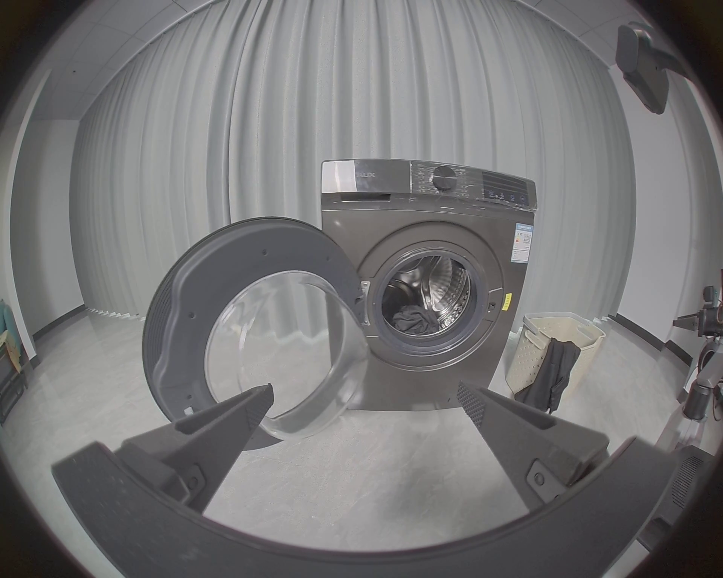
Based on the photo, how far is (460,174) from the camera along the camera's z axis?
410 millimetres

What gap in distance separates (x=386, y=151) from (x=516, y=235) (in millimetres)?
749

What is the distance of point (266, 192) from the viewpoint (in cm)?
91.4

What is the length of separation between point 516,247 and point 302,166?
98.2 cm

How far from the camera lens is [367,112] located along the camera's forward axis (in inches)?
30.48

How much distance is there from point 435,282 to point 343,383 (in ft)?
1.896

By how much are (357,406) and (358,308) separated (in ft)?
1.472

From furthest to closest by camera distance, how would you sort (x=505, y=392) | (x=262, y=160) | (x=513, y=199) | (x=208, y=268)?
(x=262, y=160)
(x=505, y=392)
(x=513, y=199)
(x=208, y=268)

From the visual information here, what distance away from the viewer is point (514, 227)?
437 millimetres

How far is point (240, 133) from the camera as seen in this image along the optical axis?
77.1cm

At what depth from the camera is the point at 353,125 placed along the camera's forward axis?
832 mm

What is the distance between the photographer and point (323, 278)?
372mm

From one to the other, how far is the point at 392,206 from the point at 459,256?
8.67 inches

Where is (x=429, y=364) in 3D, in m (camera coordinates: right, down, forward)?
(0.225, 0.254, 0.595)

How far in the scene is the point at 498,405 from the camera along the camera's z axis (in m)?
0.063

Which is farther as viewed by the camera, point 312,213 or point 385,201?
point 312,213

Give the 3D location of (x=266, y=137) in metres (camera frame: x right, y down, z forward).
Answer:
(-0.482, -0.771, 0.797)

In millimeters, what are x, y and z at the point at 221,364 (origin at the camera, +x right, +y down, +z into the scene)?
(-195, 110, 230)

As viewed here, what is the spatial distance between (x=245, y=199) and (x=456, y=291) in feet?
3.684

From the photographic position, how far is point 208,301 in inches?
8.33

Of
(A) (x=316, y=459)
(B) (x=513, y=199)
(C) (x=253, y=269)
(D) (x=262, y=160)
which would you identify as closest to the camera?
(C) (x=253, y=269)

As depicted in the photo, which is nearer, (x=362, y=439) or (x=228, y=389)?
(x=228, y=389)

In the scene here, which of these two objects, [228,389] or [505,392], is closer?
[228,389]
